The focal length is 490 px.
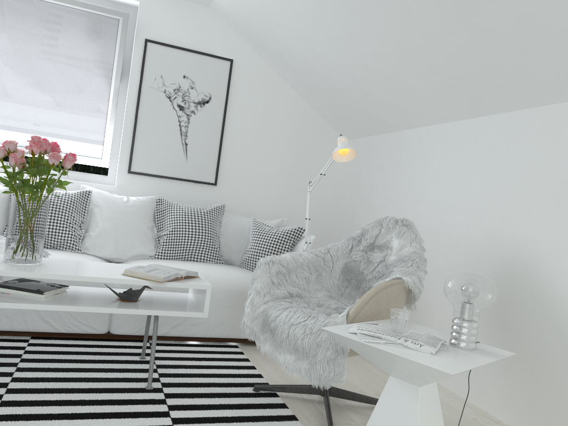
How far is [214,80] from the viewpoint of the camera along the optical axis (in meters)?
4.10

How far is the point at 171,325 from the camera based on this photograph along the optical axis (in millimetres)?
3022

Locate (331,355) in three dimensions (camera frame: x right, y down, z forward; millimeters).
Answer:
(197, 590, 2038)

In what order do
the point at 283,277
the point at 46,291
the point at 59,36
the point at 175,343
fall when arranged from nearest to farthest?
1. the point at 46,291
2. the point at 283,277
3. the point at 175,343
4. the point at 59,36

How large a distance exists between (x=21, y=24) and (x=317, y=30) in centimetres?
218

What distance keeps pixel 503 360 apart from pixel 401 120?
178 cm

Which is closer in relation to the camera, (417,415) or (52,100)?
(417,415)

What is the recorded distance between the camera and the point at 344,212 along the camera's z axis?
14.5 feet

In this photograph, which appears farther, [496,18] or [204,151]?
[204,151]

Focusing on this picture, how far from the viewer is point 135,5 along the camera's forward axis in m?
3.97

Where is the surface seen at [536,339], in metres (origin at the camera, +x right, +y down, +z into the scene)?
(1.22, 0.61, 2.38)

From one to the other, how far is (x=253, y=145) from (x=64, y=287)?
2.26 metres

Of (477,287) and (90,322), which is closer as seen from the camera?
(477,287)

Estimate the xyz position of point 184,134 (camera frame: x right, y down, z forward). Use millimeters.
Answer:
(-817, -644, 4036)

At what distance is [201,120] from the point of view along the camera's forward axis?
13.4 feet

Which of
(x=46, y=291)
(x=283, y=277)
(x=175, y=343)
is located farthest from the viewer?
(x=175, y=343)

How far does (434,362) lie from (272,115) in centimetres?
311

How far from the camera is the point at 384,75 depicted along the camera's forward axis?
10.6 feet

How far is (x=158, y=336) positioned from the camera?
9.94 feet

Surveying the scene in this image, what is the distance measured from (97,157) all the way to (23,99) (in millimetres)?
727

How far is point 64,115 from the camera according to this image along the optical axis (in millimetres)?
4046

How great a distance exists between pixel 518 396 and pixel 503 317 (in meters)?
0.39

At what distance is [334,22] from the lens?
3.08 meters
